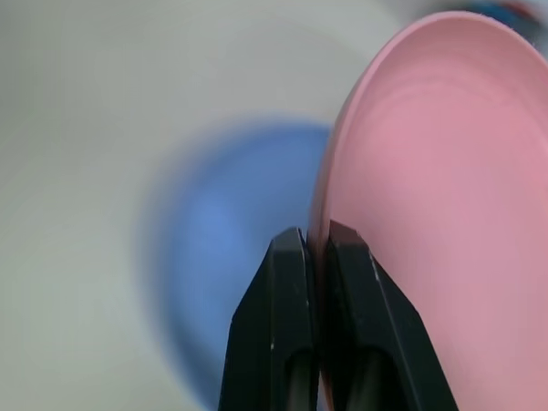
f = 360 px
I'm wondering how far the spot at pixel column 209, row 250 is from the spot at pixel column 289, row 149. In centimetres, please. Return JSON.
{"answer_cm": 9.3}
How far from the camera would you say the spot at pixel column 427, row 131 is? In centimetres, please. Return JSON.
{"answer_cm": 14.7}
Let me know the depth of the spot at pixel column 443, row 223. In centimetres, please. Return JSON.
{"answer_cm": 14.5}
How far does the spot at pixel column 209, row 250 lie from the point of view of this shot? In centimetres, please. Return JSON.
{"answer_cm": 19.7}
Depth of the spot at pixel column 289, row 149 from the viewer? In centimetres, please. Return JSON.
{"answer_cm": 24.8}
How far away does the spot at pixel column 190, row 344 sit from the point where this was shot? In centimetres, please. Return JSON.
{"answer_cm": 17.1}
